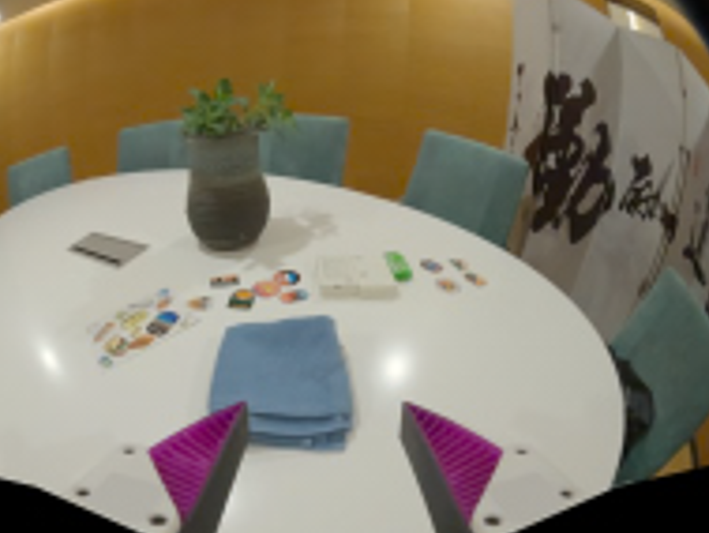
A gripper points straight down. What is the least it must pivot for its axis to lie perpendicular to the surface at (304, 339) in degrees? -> 40 degrees
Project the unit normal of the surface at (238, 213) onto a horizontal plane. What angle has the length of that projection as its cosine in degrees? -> 7 degrees
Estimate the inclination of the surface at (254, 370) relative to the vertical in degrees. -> 85 degrees
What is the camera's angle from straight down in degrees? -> 59 degrees
